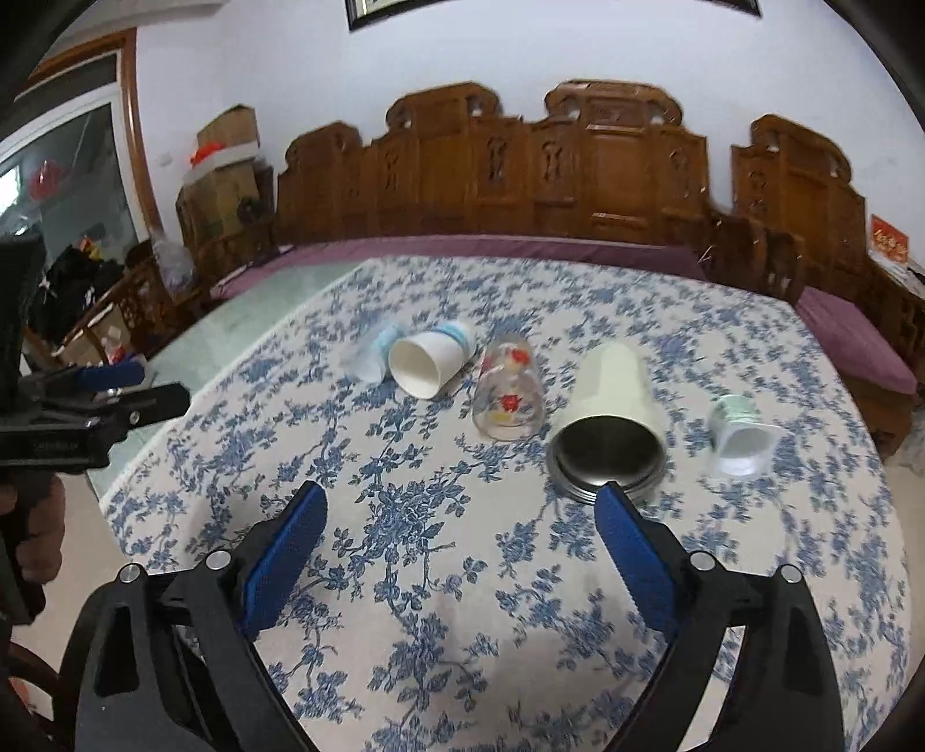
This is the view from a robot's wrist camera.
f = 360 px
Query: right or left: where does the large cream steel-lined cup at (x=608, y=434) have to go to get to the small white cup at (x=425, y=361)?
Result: left
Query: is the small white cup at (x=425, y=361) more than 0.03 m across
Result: yes
